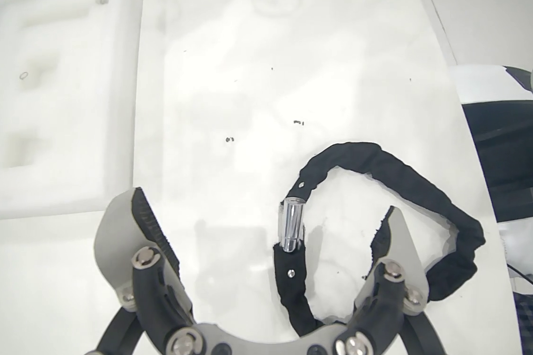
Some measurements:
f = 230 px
1. What distance separates the shiny metal cylinder from the camera (cm)?
20.2
2. How much jaw opening does the shiny metal cylinder require (cm)?
2.1
